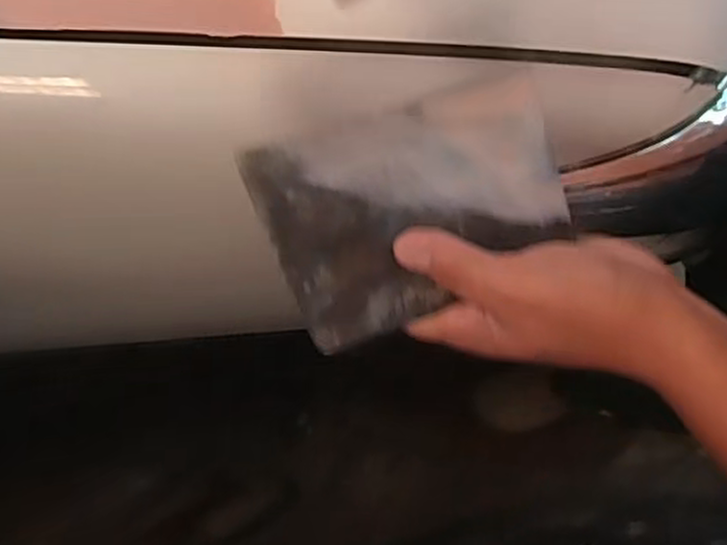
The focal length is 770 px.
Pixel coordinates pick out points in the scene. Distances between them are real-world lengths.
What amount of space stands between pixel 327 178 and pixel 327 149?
1.4cm

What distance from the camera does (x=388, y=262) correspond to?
0.350 metres

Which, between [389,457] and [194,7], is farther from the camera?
[389,457]

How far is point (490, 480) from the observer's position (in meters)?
1.583

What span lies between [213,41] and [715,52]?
0.351 m

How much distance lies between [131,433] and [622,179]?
1257mm

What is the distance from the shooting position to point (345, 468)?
158.6cm

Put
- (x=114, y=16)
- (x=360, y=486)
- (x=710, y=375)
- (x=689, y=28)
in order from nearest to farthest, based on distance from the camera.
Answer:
(x=710, y=375) < (x=114, y=16) < (x=689, y=28) < (x=360, y=486)

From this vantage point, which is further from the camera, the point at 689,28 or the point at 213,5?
the point at 689,28

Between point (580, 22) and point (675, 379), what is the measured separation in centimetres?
26.5

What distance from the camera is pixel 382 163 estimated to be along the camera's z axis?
353 millimetres

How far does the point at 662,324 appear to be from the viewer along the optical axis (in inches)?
12.63

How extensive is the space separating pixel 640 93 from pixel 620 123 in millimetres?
25

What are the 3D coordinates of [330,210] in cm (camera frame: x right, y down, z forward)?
(-1.4, -2.9, 35.1)

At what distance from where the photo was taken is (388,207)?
1.157 feet

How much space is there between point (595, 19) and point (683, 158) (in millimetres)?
142

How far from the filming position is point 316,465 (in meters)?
1.583

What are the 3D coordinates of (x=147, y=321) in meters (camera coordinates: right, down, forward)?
(-0.192, 0.042, 0.712)

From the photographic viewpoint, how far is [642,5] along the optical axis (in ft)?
1.689

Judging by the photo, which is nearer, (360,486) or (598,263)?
(598,263)

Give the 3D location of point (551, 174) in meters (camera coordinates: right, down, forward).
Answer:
(0.091, -0.048, 0.362)

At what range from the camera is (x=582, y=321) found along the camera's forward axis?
1.053 ft

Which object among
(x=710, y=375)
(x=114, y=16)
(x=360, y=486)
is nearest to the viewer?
(x=710, y=375)
